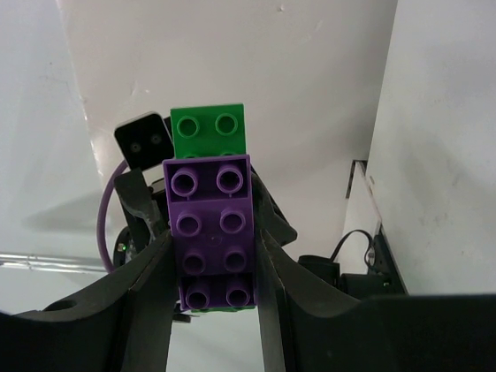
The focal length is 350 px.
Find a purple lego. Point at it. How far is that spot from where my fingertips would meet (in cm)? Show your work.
Where the fingertips would meet: at (217, 235), depth ≈ 14.9 cm
Purple lego: at (210, 231), depth ≈ 13.7 cm
Ahead = object depth - fingertip depth = 13.7 - 14.9 = -1.2 cm
Right of the fingertips ≈ -0.2 cm
Down from the fingertips ≈ -0.3 cm
Straight-line distance = sqrt(ahead^2 + right^2 + down^2) = sqrt((-1.2)^2 + (-0.2)^2 + (-0.3)^2) = 1.3 cm
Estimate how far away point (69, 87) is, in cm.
73.3
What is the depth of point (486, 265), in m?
0.261
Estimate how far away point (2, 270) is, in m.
0.987
